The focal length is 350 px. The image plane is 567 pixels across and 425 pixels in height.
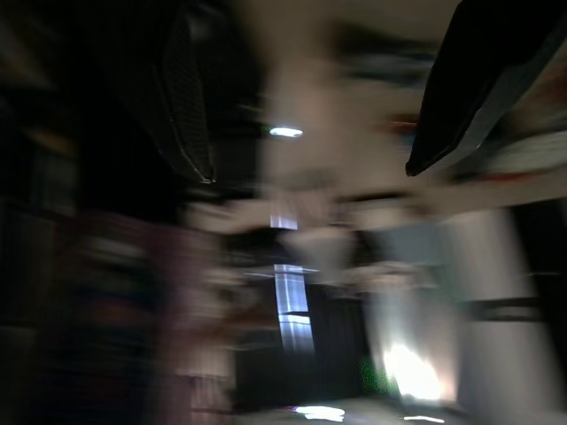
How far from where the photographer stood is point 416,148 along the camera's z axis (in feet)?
0.321

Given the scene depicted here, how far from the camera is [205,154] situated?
0.096 metres

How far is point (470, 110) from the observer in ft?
0.234

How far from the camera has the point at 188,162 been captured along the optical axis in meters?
0.085

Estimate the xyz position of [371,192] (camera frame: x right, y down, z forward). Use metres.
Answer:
(0.204, -0.057, 0.796)

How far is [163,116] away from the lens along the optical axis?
0.228 ft

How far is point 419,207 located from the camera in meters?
0.951

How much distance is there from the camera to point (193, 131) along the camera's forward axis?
0.279 feet

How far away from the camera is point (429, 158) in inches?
3.55

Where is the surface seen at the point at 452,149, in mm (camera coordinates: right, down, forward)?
(40, -16, 81)

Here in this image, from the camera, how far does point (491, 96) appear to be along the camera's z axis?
6.8 cm

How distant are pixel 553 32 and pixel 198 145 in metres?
0.075

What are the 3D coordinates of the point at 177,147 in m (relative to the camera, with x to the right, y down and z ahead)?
(-0.023, -0.016, 0.078)
